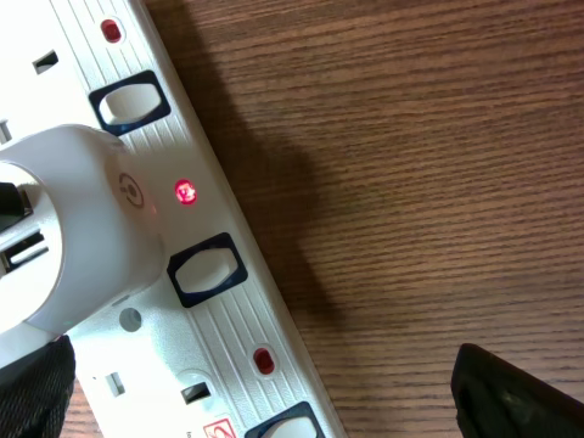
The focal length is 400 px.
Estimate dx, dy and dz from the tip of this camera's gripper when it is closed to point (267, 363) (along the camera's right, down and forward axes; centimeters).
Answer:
(0.0, 0.7, 1.9)

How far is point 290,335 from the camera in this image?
11.7 centimetres

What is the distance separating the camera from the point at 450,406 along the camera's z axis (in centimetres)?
12.7

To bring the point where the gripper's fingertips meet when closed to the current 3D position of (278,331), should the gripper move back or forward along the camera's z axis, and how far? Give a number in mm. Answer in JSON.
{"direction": "forward", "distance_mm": 20}

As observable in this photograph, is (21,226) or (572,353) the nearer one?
(21,226)

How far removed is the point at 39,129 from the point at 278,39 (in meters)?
0.080

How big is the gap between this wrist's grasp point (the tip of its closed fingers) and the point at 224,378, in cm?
2.4

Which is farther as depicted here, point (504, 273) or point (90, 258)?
point (504, 273)

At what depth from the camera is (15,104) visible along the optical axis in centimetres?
11.6

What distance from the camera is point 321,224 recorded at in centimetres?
12.9

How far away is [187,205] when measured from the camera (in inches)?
4.47

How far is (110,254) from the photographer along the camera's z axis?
0.274 feet

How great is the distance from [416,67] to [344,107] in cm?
2.4

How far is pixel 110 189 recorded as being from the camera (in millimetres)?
84

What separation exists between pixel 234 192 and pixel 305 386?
64mm

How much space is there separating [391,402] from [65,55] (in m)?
0.148

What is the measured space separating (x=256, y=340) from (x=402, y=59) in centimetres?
9.5

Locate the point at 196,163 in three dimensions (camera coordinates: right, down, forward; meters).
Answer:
(-0.028, -0.016, 0.115)

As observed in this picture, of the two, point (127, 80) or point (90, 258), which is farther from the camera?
point (127, 80)

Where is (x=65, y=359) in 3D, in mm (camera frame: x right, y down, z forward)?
(-53, 33, 88)

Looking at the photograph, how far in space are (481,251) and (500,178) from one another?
0.074 ft

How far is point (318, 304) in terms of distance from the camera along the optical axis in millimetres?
130

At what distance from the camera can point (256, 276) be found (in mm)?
115

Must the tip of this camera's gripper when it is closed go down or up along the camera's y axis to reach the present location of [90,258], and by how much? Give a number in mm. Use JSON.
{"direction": "up", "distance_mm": 26}

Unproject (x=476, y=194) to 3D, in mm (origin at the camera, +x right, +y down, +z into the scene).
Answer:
(55, -8, 123)
